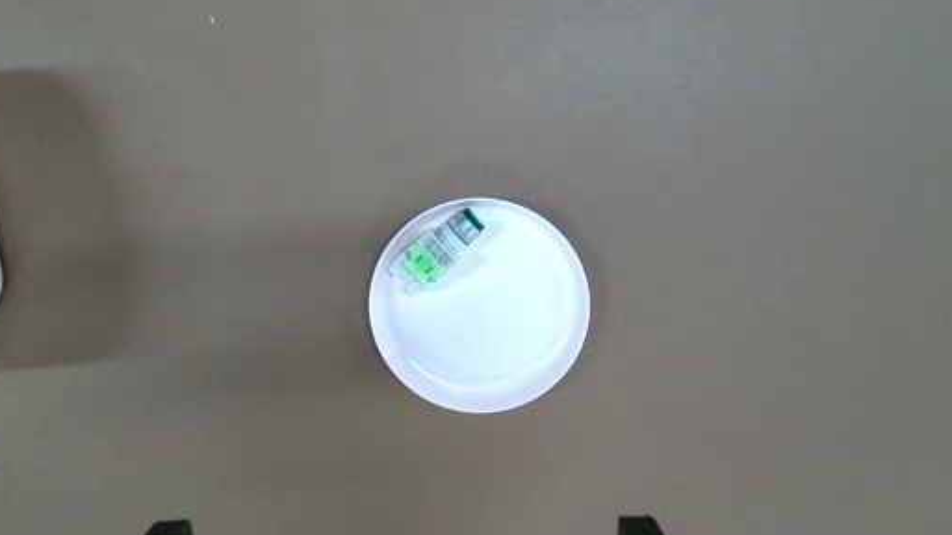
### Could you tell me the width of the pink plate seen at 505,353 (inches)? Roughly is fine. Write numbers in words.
Seven inches

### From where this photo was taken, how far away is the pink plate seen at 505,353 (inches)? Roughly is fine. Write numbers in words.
Twenty-four inches

